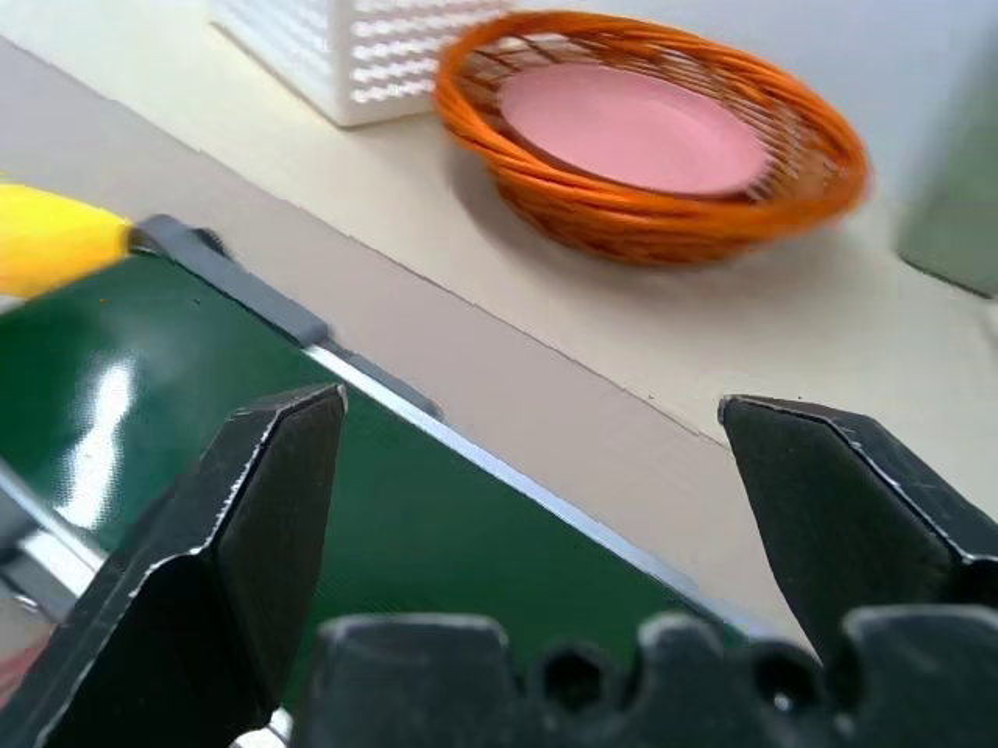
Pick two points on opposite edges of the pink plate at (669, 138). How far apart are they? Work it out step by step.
Real size ≈ 16.7 cm
Endpoints: (499, 93), (766, 164)
Apparent size = sqrt((766 - 499)^2 + (164 - 93)^2) = 276 px
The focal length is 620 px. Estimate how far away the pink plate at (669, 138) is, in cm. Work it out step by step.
Depth = focal length * real size / apparent size = 620 * 16.7 / 276 = 37.5 cm
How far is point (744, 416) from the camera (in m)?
0.096
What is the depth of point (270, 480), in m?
0.069
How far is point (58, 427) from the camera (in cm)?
15.0
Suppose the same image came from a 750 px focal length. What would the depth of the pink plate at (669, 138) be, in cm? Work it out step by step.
Depth = focal length * real size / apparent size = 750 * 16.7 / 276 = 45.4 cm
